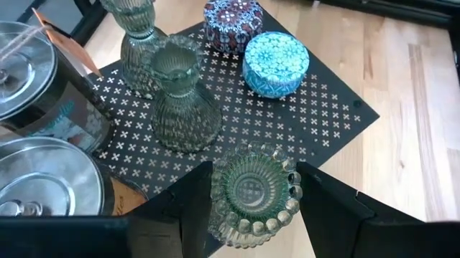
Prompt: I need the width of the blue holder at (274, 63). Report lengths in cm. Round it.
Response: About 6 centimeters across.

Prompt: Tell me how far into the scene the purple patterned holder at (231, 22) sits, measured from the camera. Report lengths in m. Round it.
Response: Roughly 0.23 meters.

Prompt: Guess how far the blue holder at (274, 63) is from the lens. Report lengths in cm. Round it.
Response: 22 centimeters.

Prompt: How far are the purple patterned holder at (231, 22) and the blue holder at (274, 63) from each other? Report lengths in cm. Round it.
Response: Looks like 6 centimeters.

